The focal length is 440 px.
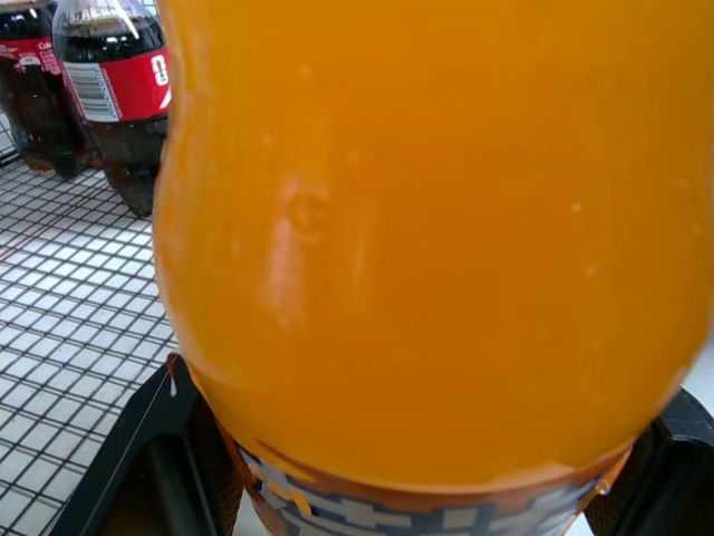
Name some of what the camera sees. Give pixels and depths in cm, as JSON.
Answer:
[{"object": "bottle", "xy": [423, 223], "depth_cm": 4.6}]

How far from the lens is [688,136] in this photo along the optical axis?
4.8cm

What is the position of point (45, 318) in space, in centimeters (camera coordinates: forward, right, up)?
(22.8, -16.3, -2.6)

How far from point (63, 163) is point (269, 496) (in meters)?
0.348

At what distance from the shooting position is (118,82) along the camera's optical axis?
0.234 meters

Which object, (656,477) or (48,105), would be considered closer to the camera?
(656,477)

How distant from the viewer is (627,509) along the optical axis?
2.62 inches

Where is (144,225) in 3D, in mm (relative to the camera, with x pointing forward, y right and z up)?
(289, -140, 30)

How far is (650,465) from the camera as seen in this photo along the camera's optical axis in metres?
0.063

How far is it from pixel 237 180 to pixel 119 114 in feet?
0.778

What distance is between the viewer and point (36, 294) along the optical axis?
0.794 ft

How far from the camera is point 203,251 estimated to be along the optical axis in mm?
56

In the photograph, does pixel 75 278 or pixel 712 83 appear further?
pixel 75 278

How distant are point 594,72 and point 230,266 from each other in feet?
0.148

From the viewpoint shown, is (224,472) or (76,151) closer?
(224,472)

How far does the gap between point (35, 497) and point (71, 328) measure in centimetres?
8.6

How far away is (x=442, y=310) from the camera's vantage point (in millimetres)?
48

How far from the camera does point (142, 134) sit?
254mm
